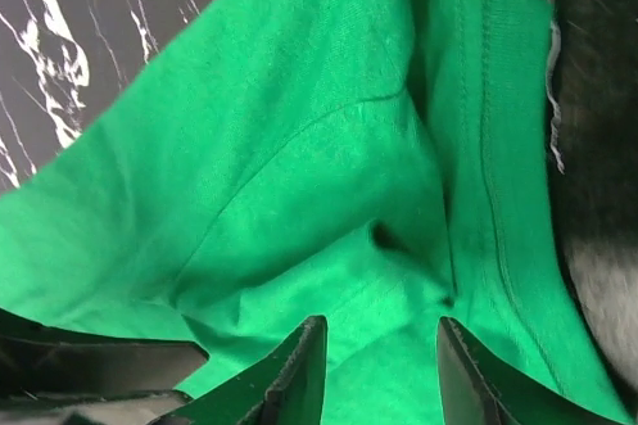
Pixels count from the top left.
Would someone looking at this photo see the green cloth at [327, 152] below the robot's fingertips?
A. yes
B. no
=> B.
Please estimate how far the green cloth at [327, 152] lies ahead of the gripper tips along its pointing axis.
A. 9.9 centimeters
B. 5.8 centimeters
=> B.
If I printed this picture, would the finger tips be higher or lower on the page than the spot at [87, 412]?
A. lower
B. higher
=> B.
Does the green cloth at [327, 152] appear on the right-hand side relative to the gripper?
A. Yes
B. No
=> B.
